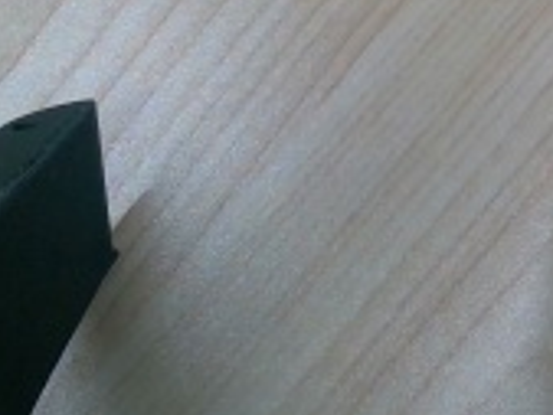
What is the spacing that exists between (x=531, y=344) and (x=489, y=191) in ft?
0.076

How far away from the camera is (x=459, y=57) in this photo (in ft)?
0.376

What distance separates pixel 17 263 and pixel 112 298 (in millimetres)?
33

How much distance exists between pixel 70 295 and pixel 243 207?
0.033 meters

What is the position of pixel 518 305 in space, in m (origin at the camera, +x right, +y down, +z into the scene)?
(0.035, 0.014, 0.101)

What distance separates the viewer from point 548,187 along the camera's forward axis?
0.106 meters

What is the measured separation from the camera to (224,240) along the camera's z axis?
0.106m

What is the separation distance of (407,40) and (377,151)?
21mm

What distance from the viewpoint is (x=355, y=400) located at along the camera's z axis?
0.321ft

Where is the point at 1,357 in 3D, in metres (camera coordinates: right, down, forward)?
(-0.026, 0.014, 0.070)

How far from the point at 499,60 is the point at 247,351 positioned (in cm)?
6.1

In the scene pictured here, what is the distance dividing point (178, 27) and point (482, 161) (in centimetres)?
5.5

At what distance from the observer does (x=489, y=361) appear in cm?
9.8

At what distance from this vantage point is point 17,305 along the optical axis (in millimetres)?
72

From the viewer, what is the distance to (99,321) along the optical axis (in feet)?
0.340

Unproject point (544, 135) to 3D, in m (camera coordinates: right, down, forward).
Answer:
(0.042, -0.011, 0.109)

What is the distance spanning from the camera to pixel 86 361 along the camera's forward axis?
10.2cm

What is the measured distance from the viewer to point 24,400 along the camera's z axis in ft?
0.246
